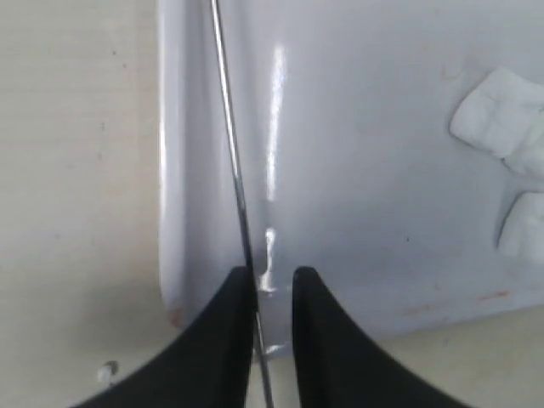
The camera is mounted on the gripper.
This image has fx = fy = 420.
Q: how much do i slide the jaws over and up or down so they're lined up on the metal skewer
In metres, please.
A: 0.016 to the left and 0.071 up
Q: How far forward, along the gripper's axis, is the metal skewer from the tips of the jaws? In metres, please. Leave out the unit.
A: 0.023
